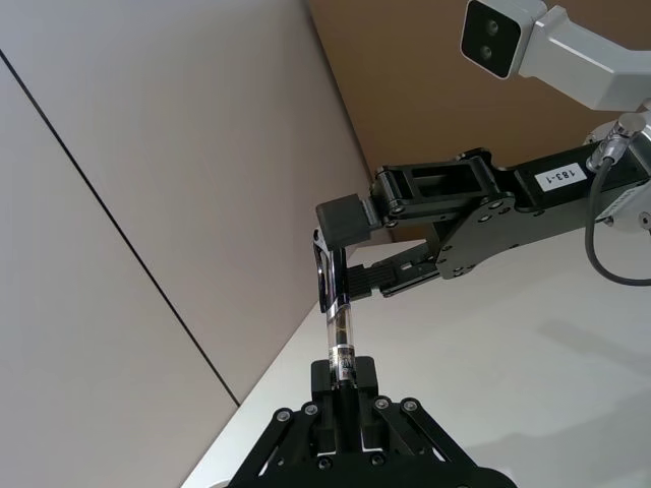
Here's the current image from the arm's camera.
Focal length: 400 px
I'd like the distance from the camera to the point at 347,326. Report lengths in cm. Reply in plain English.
About 17.6 cm.

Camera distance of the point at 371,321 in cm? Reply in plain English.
61.7 cm or so.

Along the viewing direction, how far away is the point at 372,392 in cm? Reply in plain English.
That's 15.8 cm.

